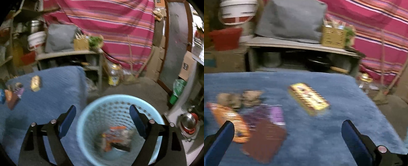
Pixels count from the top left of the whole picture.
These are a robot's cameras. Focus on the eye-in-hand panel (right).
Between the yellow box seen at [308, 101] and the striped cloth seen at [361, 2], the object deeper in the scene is the striped cloth.
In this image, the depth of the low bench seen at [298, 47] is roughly 75.3cm.
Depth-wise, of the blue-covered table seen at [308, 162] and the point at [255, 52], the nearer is the blue-covered table seen at [308, 162].
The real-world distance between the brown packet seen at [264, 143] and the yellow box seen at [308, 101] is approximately 16.1cm.
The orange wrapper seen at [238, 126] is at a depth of 23.8cm.
